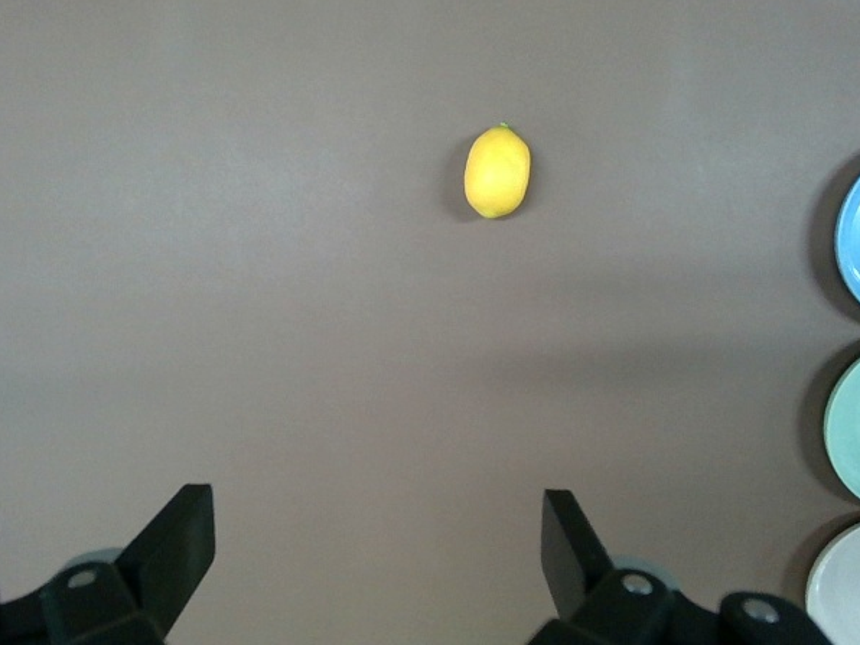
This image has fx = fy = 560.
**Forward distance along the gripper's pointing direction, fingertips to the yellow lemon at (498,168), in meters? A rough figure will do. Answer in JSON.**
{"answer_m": 0.37}

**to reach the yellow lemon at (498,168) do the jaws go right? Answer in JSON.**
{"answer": true}

